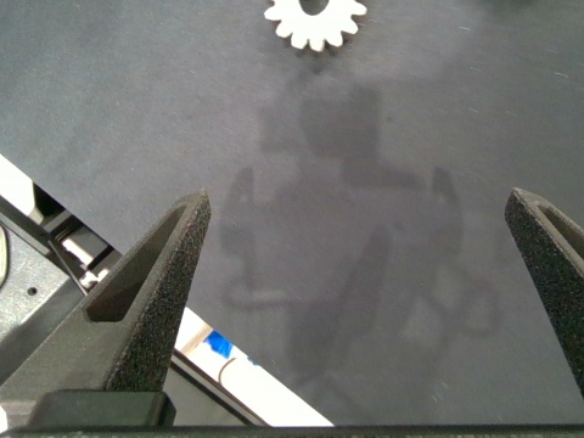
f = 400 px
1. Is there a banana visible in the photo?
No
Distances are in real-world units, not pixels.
2. How far are the spot at pixel (12,105) and the spot at pixel (329,246) from each other?
7.1 in
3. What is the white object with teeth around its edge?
A gear
4. Let me check the distance from the spot at pixel (545,380) to the gear seen at (318,18).
9.5 in
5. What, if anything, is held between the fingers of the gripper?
Nothing
6. Checking: how far is the gear seen at (318,18) from my camera right now?
6.4 in
